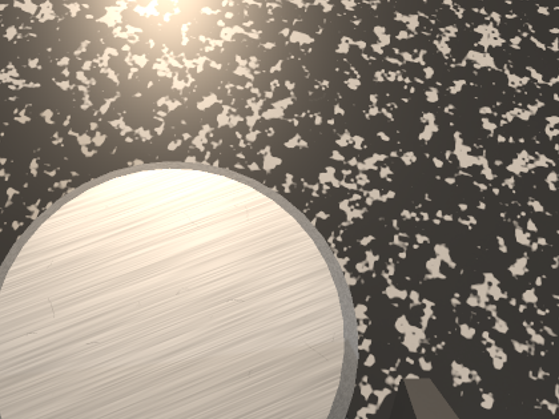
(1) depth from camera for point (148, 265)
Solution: Its depth is about 14.2 centimetres.
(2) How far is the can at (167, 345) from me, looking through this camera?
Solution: Roughly 13.6 centimetres.
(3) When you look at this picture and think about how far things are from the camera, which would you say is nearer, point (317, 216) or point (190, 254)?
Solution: It looks like point (190, 254) is nearer.
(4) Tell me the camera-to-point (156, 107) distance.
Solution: Roughly 19.8 centimetres.
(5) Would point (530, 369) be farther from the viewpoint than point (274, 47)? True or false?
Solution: false
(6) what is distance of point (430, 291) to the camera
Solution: Its depth is about 18.4 centimetres.
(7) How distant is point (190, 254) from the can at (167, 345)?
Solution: Estimated: 2.1 centimetres.
